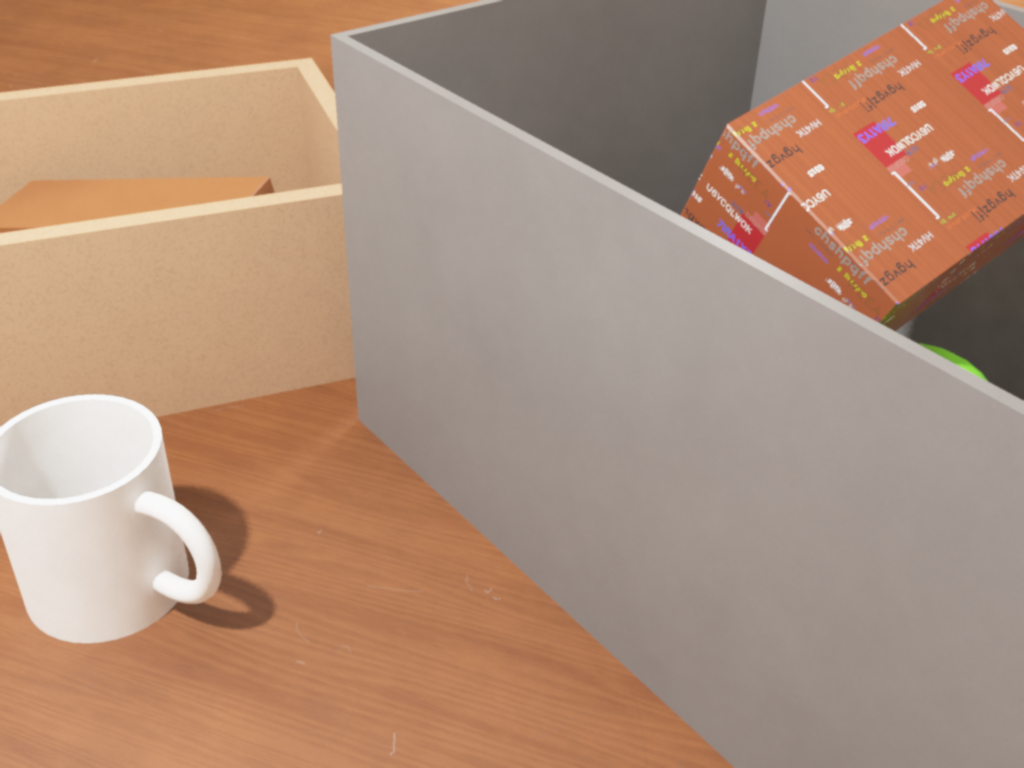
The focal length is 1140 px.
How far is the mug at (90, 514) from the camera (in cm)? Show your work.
Physical span ≈ 11.0 cm
Edges: (41, 405), (143, 628)
Span in the image = √((143 − 41)² + (628 − 405)²) = 245 px
Distance from the camera = focal length × physical span ÷ span in the image = 1140 × 11.0 ÷ 245 = 51.2 cm
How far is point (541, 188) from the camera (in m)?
0.430
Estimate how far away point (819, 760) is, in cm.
42.0
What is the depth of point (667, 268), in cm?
38.9
